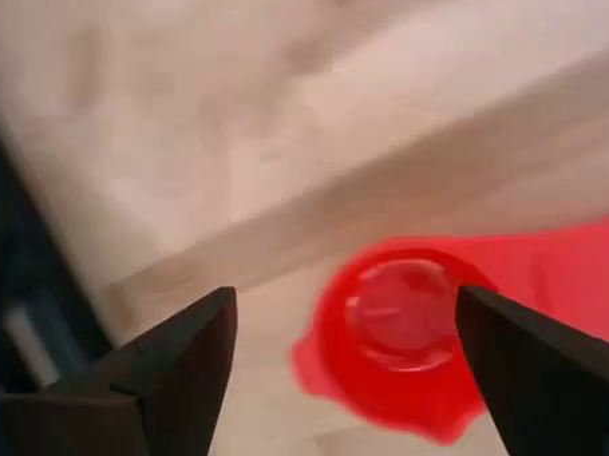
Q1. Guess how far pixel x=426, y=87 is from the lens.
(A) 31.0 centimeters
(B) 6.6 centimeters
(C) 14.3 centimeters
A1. C

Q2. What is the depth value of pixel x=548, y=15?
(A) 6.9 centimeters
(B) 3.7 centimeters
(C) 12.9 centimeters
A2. C

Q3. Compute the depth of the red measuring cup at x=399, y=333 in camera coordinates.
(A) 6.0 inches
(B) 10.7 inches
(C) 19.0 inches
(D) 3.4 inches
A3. A

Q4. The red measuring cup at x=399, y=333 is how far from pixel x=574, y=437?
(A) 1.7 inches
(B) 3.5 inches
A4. B

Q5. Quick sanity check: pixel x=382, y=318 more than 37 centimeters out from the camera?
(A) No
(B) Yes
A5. A

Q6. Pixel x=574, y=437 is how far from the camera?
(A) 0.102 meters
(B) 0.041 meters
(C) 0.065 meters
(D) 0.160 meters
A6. C

